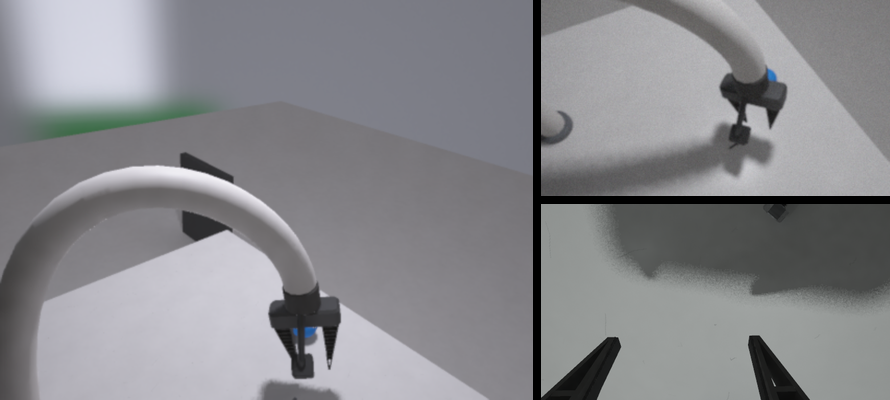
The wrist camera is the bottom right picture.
Question: Tell me how far into the scene pixel (789, 346) sits, measured from the camera.
Answer: 13.2 cm

Question: So how far away from us is pixel (644, 328) in this picture?
Answer: 14.9 cm

Question: Determine whether pixel (781, 213) is located at a distance greater than 20 cm from the camera. Yes or no?
Answer: No

